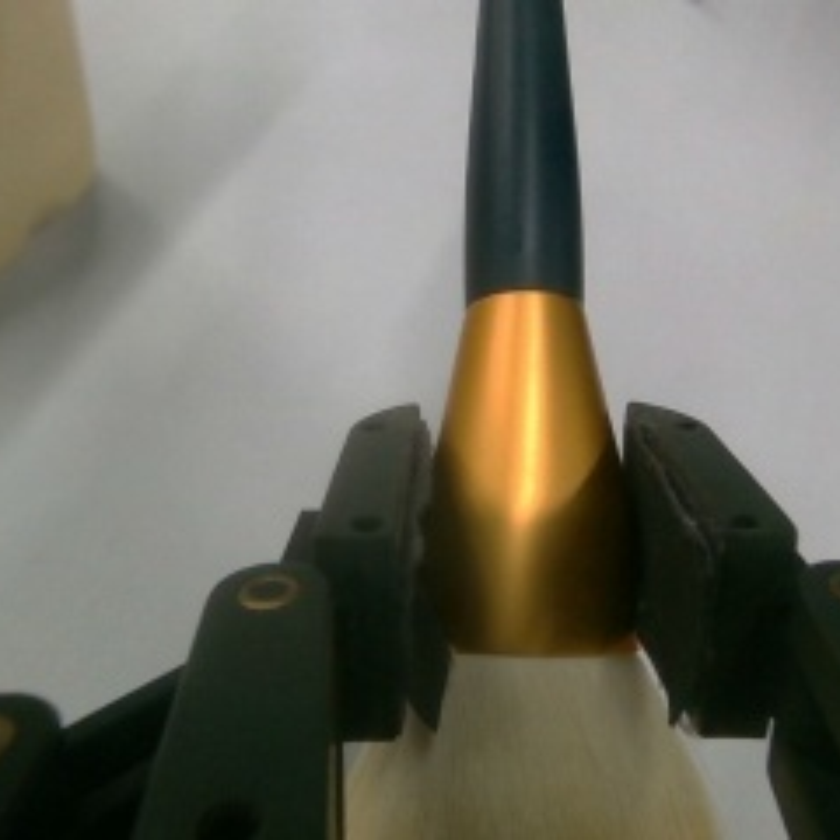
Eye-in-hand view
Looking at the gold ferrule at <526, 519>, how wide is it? 0.021 m
